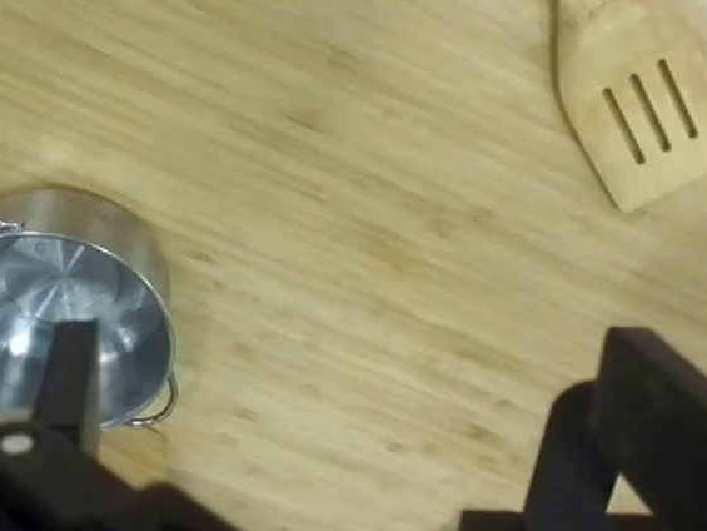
For this image, determine the depth of the spot at pixel 185,67. Give it in cm. Digits only. Answer: 40.4
For my depth test, please say which of the spot at pixel 439,38 and the spot at pixel 140,422 is the farther object. Answer: spot at pixel 140,422
Roughly how far is the spot at pixel 489,258 from the spot at pixel 607,168 in the actual scene? Give it in cm. Digits only. Answer: 6.9
Quick one: depth of the spot at pixel 456,49? Give it in cm. Digits only. Answer: 41.5
Checking: how far is the spot at pixel 140,422 from the spot at pixel 185,67? Give it in cm. Digits only. Answer: 20.5
camera to the spot at pixel 194,520 distance pls
Give it in cm. Digits only. Answer: 9.2
Looking at this photo, what's the depth of the spot at pixel 489,258? Give it in cm. Digits only. Answer: 47.9
What's the length of the vector from the spot at pixel 439,38 to the spot at pixel 194,520? Give it in cm. Digits only. Answer: 34.6
